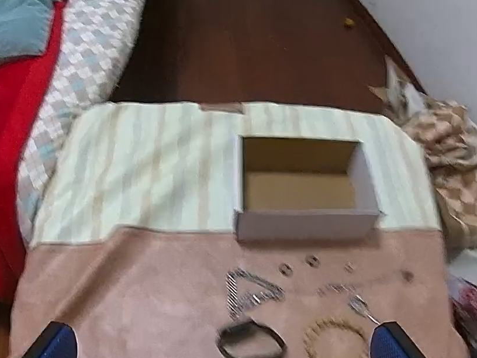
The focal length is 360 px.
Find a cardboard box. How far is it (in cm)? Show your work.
Position in the image: (298, 188)
Opposite edges: (307, 138), (307, 240)
Span in pixels = 240 - 138 = 102 px
Real span ≈ 14.0 cm
Depth = focal length * real span / span in pixels = 360 * 14.0 / 102 = 49.4 cm
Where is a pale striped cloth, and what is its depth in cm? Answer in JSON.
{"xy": [152, 167], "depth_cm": 52.2}
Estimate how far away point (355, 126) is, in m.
0.571
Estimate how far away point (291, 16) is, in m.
1.647
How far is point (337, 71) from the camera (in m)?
1.396
